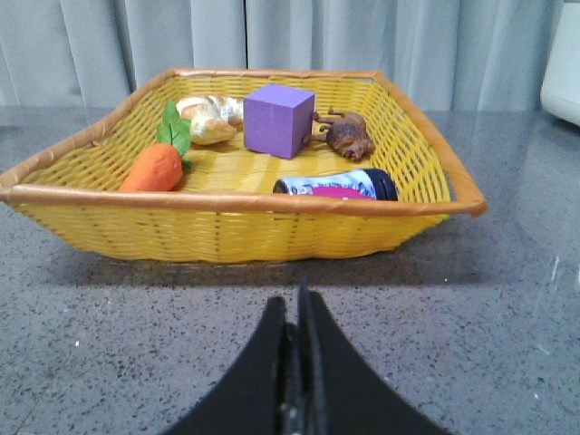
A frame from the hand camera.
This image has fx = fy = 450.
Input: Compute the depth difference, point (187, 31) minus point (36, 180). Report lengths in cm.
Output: 42.8 cm.
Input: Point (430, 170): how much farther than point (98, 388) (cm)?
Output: 11.1 cm.
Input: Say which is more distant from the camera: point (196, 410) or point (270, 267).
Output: Point (270, 267).
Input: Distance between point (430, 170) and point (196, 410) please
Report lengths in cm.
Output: 28.4 cm.
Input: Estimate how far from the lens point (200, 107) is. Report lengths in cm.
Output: 49.0 cm.
